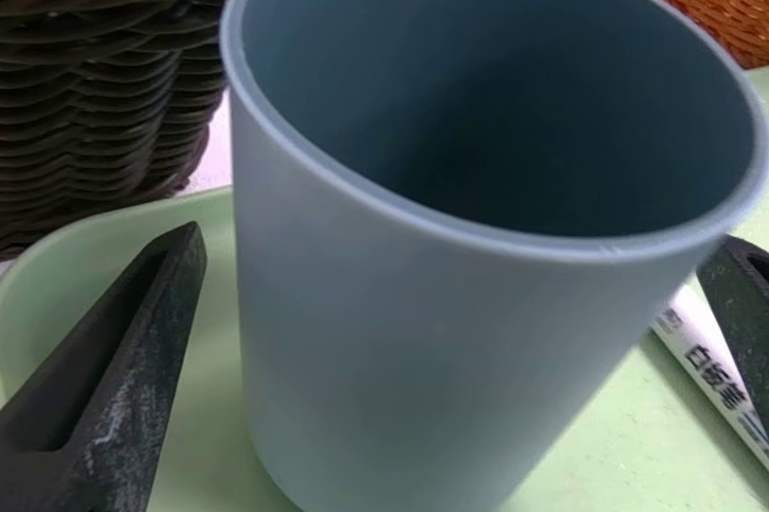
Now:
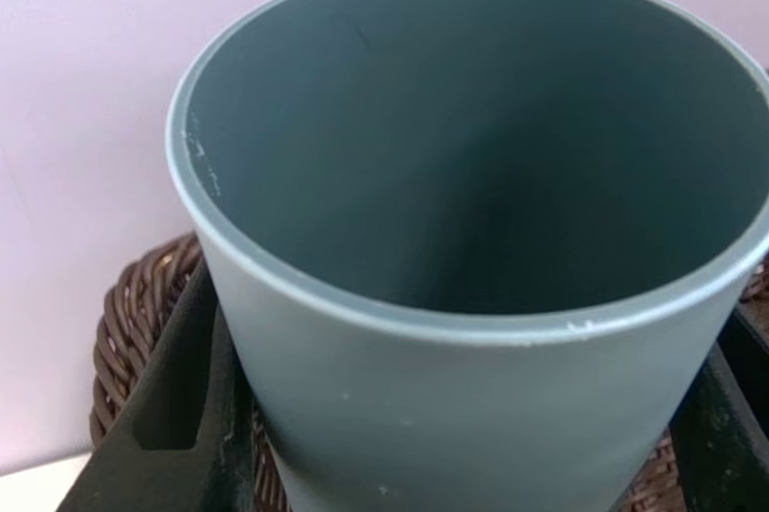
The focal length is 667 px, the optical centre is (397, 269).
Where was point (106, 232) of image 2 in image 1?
out of view
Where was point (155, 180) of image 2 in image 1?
out of view
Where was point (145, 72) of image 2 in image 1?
out of view
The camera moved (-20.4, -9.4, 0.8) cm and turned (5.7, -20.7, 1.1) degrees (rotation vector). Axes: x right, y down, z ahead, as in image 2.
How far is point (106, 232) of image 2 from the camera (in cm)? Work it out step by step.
In image 1: out of view, so can't triangulate
Depth ≈ 20.8 cm
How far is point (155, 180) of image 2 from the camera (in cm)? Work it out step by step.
In image 1: out of view, so can't triangulate
Depth ≈ 20.1 cm
